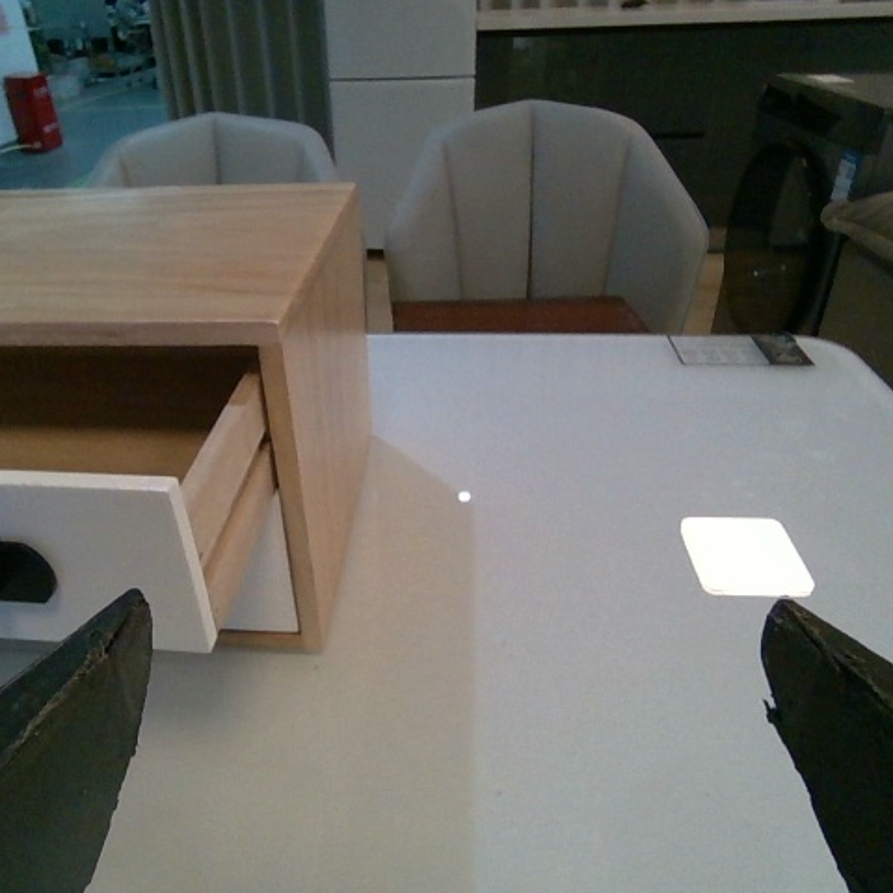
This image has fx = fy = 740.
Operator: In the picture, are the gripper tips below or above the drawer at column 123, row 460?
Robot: below
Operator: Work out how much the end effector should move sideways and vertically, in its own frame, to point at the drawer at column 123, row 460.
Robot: left 152 mm; down 128 mm
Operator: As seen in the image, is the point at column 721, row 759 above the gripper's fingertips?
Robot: no
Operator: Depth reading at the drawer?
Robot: 390 mm
